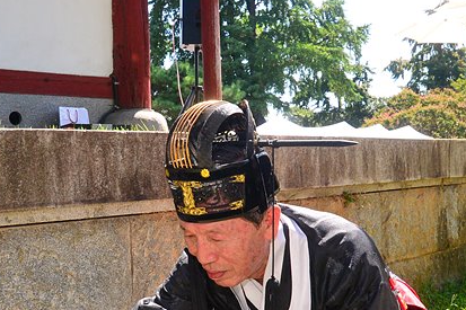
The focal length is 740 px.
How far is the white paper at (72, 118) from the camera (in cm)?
814.8
